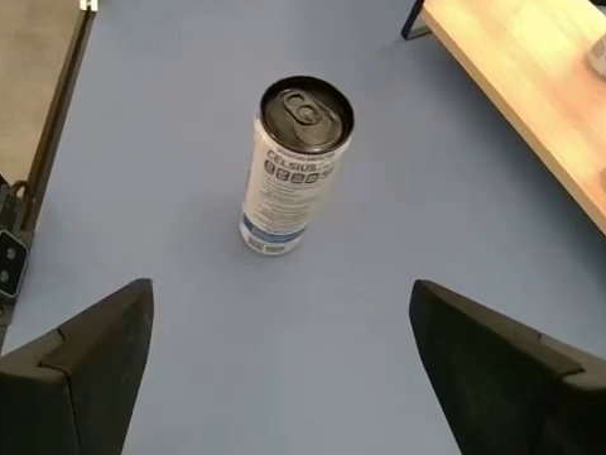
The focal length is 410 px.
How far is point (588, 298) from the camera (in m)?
0.363
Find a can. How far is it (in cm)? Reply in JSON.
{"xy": [303, 119], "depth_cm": 22.8}
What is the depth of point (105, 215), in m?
0.355
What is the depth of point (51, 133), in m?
0.383
